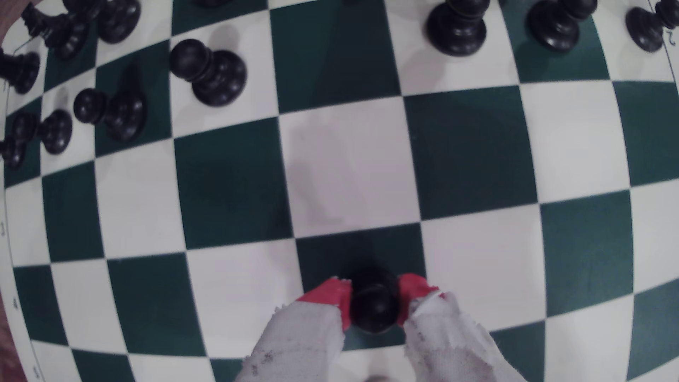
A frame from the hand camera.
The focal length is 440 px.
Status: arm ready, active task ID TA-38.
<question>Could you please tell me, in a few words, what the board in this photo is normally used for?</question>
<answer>Playing chess</answer>
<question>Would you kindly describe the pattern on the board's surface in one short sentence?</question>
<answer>The board has a checkered pattern of alternating dark green and white squares.</answer>
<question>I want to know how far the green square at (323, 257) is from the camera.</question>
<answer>approx. 5.0 inches</answer>
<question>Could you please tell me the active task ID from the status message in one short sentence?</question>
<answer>The active task ID is TA-38.</answer>
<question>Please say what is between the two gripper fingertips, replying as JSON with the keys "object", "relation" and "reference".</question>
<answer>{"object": "black game piece", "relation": "between", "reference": "gripper fingertips"}</answer>
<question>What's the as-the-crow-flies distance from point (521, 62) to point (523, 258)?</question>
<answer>approx. 2.4 inches</answer>
